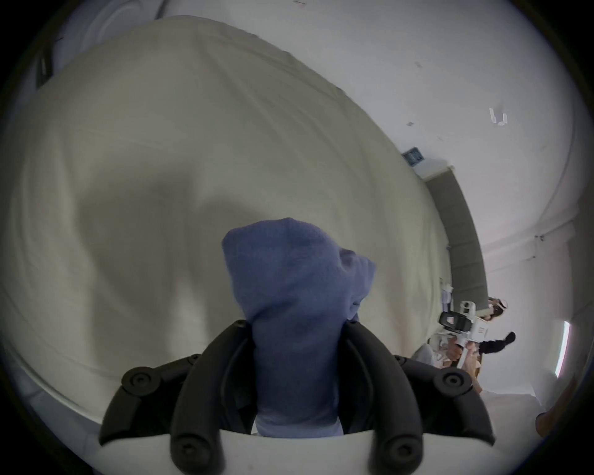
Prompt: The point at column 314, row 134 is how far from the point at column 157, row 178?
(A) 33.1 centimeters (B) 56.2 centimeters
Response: A

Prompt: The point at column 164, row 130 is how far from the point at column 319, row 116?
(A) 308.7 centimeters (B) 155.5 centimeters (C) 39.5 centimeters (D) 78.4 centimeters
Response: C

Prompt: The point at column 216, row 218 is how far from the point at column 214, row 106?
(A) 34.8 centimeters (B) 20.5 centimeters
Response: B

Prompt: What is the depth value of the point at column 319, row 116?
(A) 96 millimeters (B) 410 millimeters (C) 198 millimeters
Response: B

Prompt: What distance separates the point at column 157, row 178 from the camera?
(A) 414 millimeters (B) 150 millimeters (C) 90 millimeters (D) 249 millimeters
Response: B

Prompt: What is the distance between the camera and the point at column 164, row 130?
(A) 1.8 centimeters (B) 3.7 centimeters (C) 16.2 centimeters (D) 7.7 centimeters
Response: C

